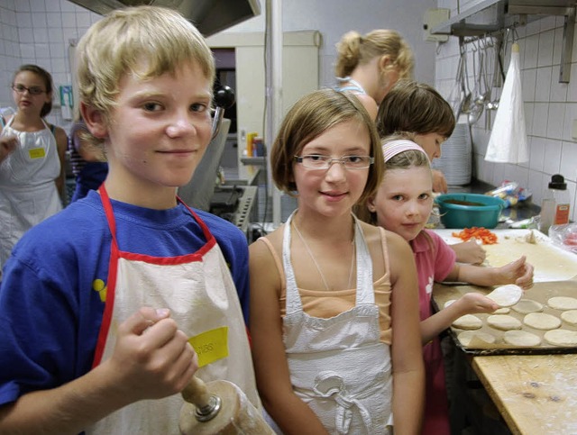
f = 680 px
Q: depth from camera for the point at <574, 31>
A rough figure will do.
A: Close to 6 ft.
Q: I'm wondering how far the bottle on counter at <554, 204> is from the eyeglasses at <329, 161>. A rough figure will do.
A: roughly 3 ft
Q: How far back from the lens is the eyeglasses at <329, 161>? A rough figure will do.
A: Roughly 4 ft.
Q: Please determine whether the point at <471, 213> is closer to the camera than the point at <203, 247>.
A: No.
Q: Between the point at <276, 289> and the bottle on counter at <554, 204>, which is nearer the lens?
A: That would be the point at <276, 289>.
